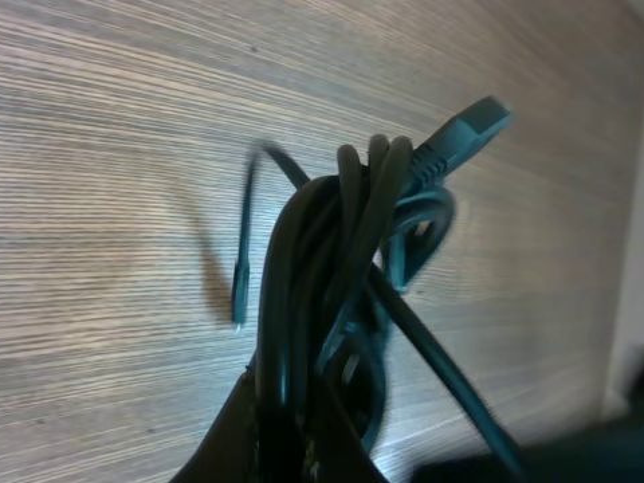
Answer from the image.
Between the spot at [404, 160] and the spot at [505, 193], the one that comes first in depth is the spot at [404, 160].
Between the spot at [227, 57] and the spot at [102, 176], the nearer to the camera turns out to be the spot at [102, 176].
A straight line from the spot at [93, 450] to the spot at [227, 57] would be 22.7 cm long.
